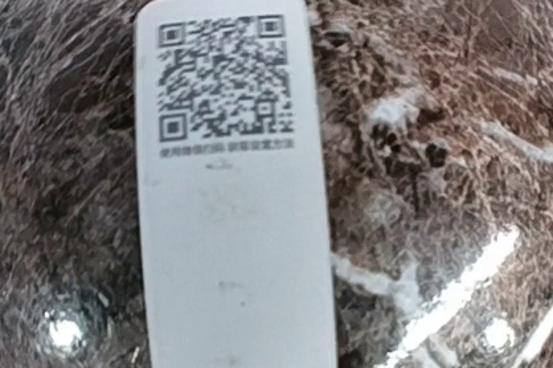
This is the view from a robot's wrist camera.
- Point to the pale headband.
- This image doesn't seem to have a pale headband in it.
